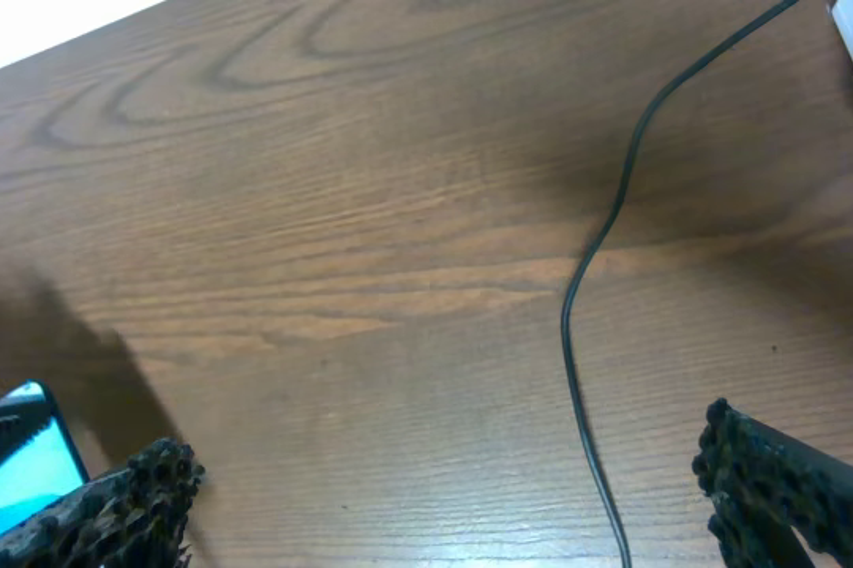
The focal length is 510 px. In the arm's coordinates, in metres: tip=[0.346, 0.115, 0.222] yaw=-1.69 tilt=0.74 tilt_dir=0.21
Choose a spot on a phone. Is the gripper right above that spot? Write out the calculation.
Phone: pixel (41, 472)
Spot straight below the gripper: (534, 437)
Gap right in the picture ≈ -0.308 m
Gap up in the picture ≈ -0.026 m
Picture right, in the arm's axes = (cos(yaw), sin(yaw)) = (cos(-1.69), sin(-1.69)) = (-0.119, -0.993)
Picture up, in the arm's axes = (-sin(yaw), cos(yaw)) = (0.993, -0.119)
Move = gap right · picture right + gap up · picture up = -0.308 · (-0.119, -0.993) + (-0.026) · (0.993, -0.119) = (0.011, 0.309) m
Target = tip + move = (0.346, 0.115) + (0.011, 0.309) = (0.357, 0.424) m
Distance to move = √(0.011² + 0.309²) = 0.309 m
Lined up (within 0.02 m)? 0.309 ≥ 0.02, so no
